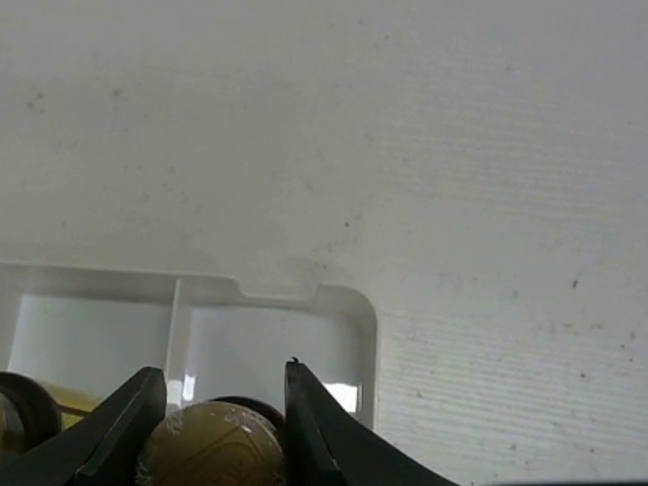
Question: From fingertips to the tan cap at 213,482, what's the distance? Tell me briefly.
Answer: Straight-line range from the fingertips to the tan cap at 213,482: 4.5 cm.

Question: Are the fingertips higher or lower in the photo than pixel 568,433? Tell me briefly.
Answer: In the photo, the fingertips appear higher than pixel 568,433.

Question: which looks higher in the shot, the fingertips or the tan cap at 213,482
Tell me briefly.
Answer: In the shot, the fingertips appear higher than the tan cap at 213,482.

